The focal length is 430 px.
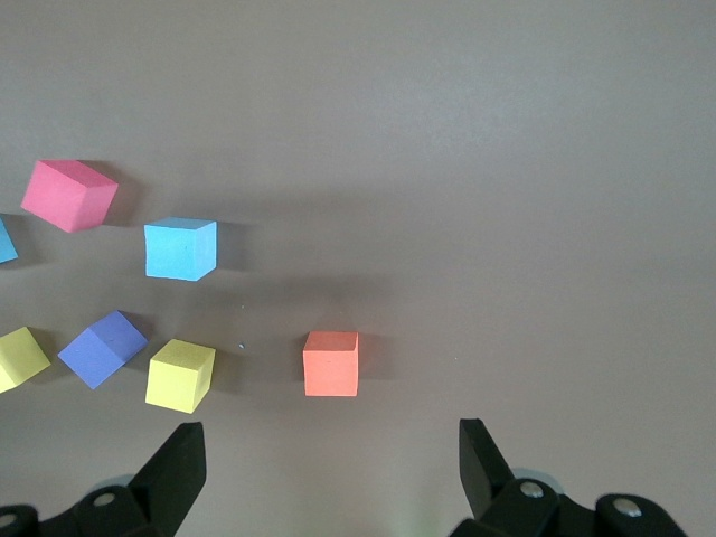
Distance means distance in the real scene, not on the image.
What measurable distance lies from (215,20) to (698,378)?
0.73 m

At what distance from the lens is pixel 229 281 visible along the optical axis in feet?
1.80

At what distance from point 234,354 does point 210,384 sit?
0.06 meters

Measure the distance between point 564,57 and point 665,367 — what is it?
0.40m

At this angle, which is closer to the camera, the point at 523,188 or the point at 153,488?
the point at 153,488

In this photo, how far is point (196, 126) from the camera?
501 millimetres

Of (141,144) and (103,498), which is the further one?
(141,144)

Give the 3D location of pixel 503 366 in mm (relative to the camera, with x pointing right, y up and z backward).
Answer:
(187, -125, -563)

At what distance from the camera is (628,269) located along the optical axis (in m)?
0.52

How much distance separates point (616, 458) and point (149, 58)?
0.78 m

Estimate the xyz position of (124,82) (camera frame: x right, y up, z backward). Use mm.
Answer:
(-270, 215, -491)

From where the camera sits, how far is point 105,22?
475 millimetres

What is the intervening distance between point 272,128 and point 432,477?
0.52 meters

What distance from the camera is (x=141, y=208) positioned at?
0.53 m

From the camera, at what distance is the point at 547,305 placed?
1.764ft

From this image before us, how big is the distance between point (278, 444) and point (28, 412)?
1.199 feet

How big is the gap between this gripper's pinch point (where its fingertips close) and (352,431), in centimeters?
46.6

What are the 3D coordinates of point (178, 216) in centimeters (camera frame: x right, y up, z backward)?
(-22.4, 6.6, -53.1)

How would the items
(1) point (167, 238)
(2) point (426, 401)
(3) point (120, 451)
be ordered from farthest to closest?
(3) point (120, 451) > (2) point (426, 401) > (1) point (167, 238)

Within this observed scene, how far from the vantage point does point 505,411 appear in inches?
22.85

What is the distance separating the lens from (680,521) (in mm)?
614

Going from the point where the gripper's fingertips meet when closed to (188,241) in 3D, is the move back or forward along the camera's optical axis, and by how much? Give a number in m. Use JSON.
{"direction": "forward", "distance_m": 0.314}

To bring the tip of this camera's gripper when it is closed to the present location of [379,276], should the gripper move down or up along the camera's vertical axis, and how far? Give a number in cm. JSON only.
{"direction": "up", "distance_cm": 5.2}

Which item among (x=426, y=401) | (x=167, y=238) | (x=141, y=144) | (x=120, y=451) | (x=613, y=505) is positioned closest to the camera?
(x=613, y=505)

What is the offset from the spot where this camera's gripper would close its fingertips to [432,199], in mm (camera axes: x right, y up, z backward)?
(95, 143, -346)

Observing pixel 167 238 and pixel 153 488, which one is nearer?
pixel 153 488

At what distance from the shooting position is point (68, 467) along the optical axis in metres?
0.64
